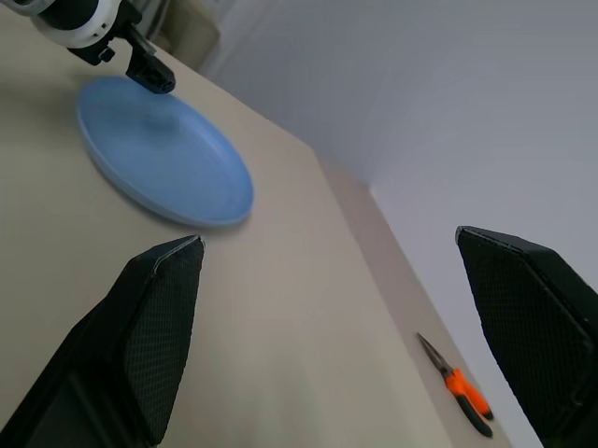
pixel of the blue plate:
(163, 163)
